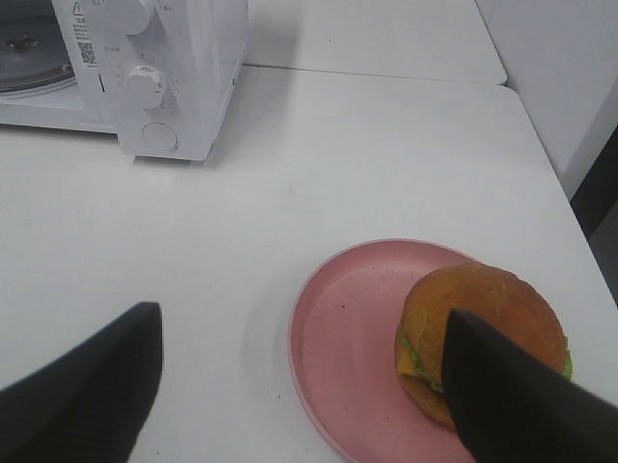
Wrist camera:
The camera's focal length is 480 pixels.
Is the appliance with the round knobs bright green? No, the appliance with the knobs is white.
How much farther from the viewer is the point at <20, 207> than the point at <588, 434>? 41.7 centimeters.
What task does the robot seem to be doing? It seems to be picking up the burger from the plate or placing it there.
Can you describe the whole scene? A toy-like burger sits toward one side of a round pink plate on a plain white surface. Behind it, at the upper left, is part of a white appliance with round knobs that looks like a microwave or toy oven. Dark, blurry gripper fingers show at the lower left and lower right.
I need to know if the point at <591, 360> is closer than 90 centimeters to the camera. Write 1 for yes and 0 for no. 1
Is the glossy round burger at <492, 296> or the white counter at <386, 164> the nearer one? The glossy round burger.
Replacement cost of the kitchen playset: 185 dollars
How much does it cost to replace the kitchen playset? 185 dollars
Can you measure the point at <117, 67> to the white counter at <386, 164>? 29.8 centimeters.
